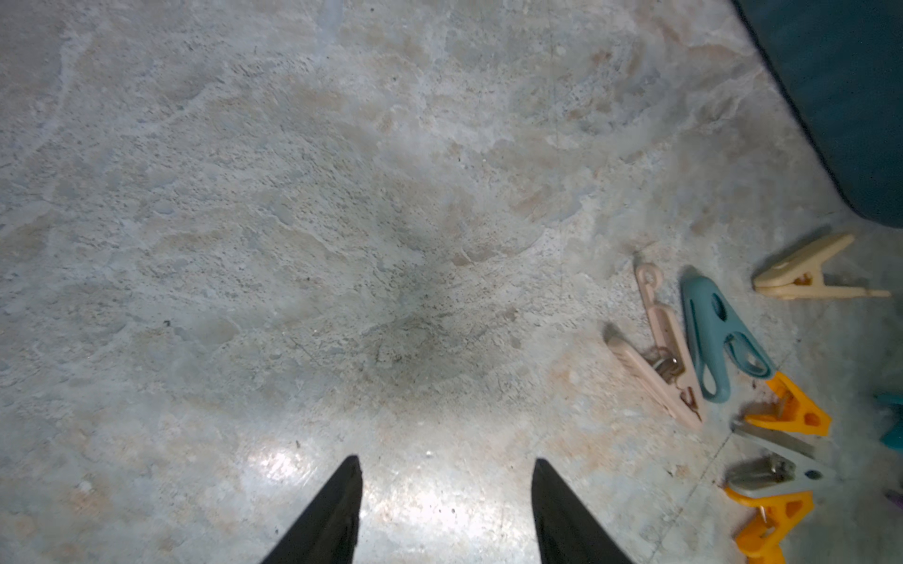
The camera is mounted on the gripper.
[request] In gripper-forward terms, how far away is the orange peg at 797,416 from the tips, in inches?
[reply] 2.2 in
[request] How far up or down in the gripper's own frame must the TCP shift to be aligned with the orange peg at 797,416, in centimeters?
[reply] down 4.3 cm
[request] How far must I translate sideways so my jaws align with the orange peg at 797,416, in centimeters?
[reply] right 18.4 cm
